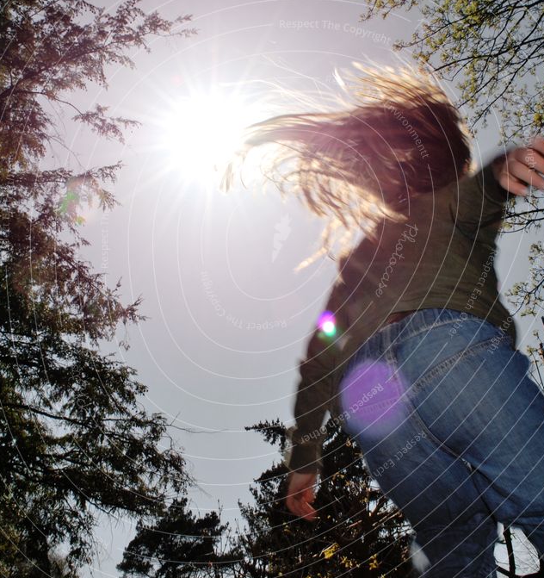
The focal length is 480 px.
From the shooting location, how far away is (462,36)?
3.29m

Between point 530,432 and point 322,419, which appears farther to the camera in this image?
point 322,419

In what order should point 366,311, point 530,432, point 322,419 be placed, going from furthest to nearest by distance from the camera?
1. point 322,419
2. point 366,311
3. point 530,432

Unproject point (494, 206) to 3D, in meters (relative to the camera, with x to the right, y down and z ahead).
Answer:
(0.61, -0.23, 1.31)

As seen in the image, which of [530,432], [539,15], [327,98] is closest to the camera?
[530,432]

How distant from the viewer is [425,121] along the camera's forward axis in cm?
152

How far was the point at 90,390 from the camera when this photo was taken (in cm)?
285

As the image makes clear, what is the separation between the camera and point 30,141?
2697 mm

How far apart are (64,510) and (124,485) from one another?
322 millimetres

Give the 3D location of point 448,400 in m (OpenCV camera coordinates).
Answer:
(0.40, 0.25, 1.11)

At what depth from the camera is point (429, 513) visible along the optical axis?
1340 mm

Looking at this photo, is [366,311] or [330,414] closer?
[366,311]

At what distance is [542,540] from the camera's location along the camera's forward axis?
45.3 inches

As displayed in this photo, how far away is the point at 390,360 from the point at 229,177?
127 centimetres

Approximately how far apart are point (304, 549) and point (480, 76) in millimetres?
4103

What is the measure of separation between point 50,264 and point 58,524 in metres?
1.40

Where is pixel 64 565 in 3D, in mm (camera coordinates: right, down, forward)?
(-1001, 1334, 2450)

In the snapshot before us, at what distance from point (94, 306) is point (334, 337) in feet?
6.14

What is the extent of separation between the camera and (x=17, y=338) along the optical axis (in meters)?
2.80

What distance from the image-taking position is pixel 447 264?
1272 mm

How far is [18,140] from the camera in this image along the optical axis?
2692 mm

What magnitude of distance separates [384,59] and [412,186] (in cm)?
159

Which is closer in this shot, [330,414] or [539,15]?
[330,414]
